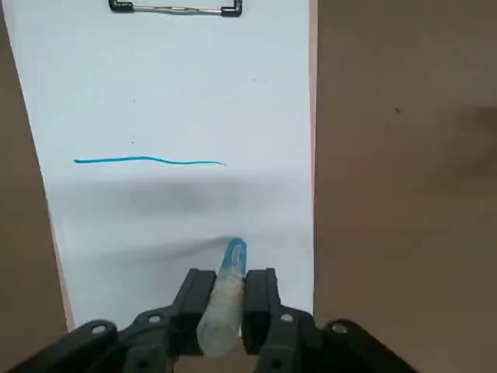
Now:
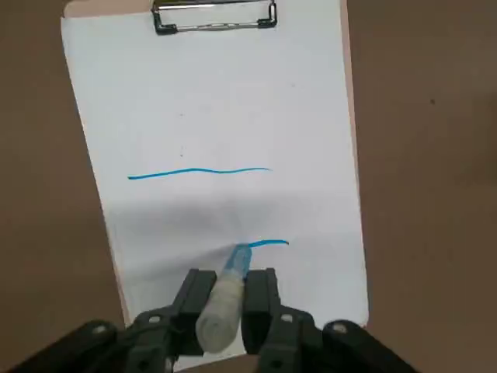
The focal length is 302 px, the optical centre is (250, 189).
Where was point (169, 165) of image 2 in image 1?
[119, 151]
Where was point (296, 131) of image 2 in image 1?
[254, 126]
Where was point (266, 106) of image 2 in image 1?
[224, 98]
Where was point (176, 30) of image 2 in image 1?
[132, 9]
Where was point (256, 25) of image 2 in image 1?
[219, 12]
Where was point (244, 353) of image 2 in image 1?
hidden
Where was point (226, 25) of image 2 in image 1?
[186, 9]
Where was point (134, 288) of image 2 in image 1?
[77, 274]
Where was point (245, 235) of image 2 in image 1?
[198, 228]
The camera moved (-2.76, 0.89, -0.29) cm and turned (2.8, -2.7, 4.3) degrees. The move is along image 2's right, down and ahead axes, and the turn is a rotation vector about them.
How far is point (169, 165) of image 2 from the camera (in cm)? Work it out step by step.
In image 1: (119, 151)
Lens distortion: small
With the camera's turn undone = (119, 151) rotated by (-2.8, 2.7, -4.3) degrees = (134, 176)
Disparity in x = 134 - 169 = -35 px
Pixels from centre = 134 - 250 = -116 px
Depth = (focal length * move right - pixels from centre * move ahead) / disparity = (302 * (-2.76) - (-116) * (-0.29)) / (-35) = (-833.52 - 33.64) / (-35) = -867.16 / (-35) = 24.8 cm
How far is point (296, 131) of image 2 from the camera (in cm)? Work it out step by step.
In image 1: (254, 126)
Lens distortion: small
With the camera's turn undone = (254, 126) rotated by (-2.8, 2.7, -4.3) degrees = (264, 141)
Disparity in x = 264 - 296 = -32 px
Pixels from centre = 264 - 250 = 14 px
Depth = (focal length * move right - pixels from centre * move ahead) / disparity = (302 * (-2.76) - 14 * (-0.29)) / (-32) = (-833.52 - (-4.06)) / (-32) = -829.46 / (-32) = 25.9 cm
